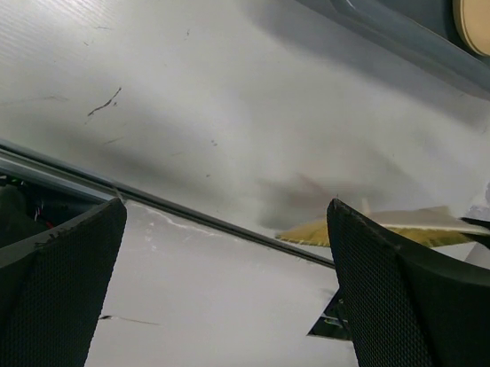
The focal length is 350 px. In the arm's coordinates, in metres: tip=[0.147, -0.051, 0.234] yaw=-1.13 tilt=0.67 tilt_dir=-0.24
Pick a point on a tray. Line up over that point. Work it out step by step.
Tray: pixel (380, 22)
Where the gripper would land: (127, 103)
Offset right in the picture: about 0.161 m
Offset up in the picture: about 0.074 m
Picture right, in the arm's axes = (cos(yaw), sin(yaw)) = (cos(-1.13), sin(-1.13)) = (0.427, -0.904)
Picture up, in the arm's axes = (-sin(yaw), cos(yaw)) = (0.904, 0.427)
Move = offset right * picture right + offset up * picture up = 0.161 * (0.427, -0.904) + 0.074 * (0.904, 0.427) = (0.136, -0.114) m
Target = tip + move = (0.147, -0.051) + (0.136, -0.114) = (0.283, -0.165) m
Length of the move = sqrt(0.136^2 + (-0.114)^2) = 0.177 m
Lined up already (within 0.02 m)? 0.177 >= 0.02, so no
